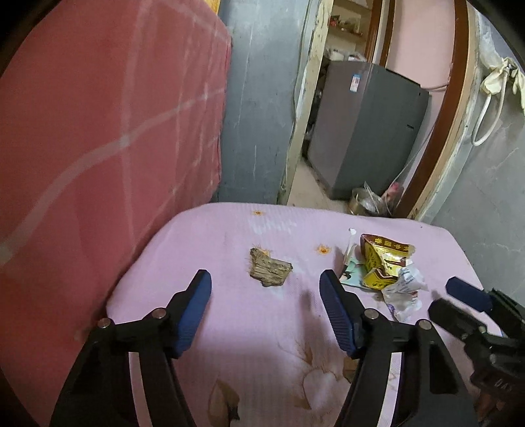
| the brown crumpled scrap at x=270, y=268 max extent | 3 cm |
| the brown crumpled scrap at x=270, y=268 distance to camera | 15 cm |
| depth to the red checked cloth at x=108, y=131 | 8 cm |
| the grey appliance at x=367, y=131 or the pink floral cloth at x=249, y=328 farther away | the grey appliance |
